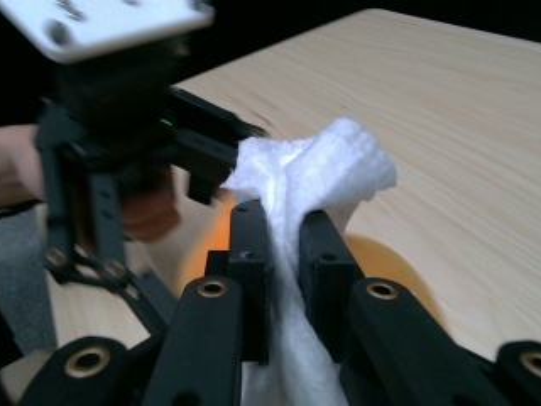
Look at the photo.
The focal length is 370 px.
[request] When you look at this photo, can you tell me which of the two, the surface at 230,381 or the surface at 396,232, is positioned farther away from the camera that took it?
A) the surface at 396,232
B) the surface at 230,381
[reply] A)
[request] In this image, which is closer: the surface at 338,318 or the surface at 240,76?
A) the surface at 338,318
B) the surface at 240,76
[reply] A)
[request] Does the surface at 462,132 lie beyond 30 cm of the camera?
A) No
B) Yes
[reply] B)
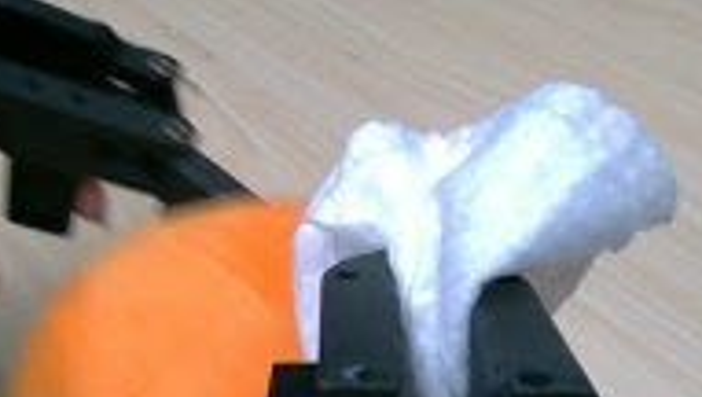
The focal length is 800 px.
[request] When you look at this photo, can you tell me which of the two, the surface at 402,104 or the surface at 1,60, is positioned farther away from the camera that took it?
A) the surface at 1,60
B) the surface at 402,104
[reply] B)
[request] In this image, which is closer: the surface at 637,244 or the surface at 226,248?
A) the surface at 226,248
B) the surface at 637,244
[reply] A)
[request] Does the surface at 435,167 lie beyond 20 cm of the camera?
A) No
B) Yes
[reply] A)
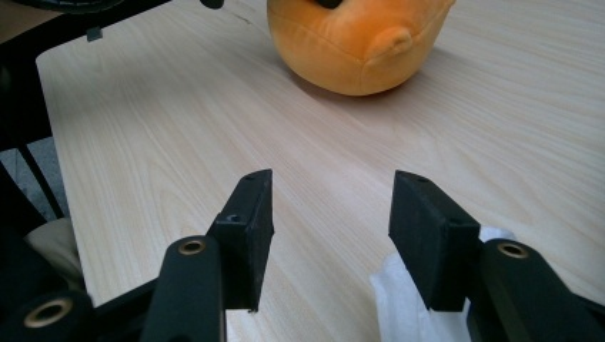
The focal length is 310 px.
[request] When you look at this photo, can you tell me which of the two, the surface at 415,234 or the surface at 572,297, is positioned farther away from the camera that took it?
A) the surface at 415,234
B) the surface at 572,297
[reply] A)
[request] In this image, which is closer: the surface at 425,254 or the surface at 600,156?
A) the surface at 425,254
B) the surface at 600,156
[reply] A)
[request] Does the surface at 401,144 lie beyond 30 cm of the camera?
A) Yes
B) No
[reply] B)
